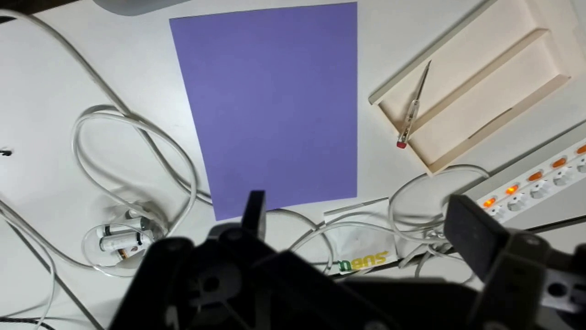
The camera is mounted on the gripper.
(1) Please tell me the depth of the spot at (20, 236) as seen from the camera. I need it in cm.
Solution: 60.5 cm
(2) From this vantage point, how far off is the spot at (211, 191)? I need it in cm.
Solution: 59.2 cm
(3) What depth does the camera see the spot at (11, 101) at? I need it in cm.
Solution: 48.9 cm
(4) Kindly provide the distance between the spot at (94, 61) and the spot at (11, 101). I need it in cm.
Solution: 14.0 cm
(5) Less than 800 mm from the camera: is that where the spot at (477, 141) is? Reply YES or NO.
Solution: YES
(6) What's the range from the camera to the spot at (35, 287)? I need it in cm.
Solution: 66.5 cm
